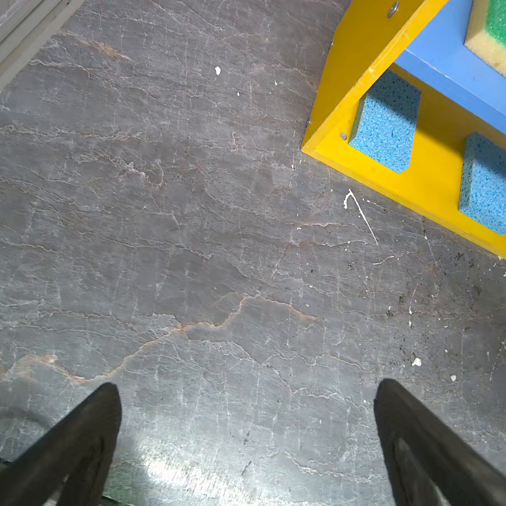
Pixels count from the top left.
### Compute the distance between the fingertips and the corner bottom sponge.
~34.8 centimeters

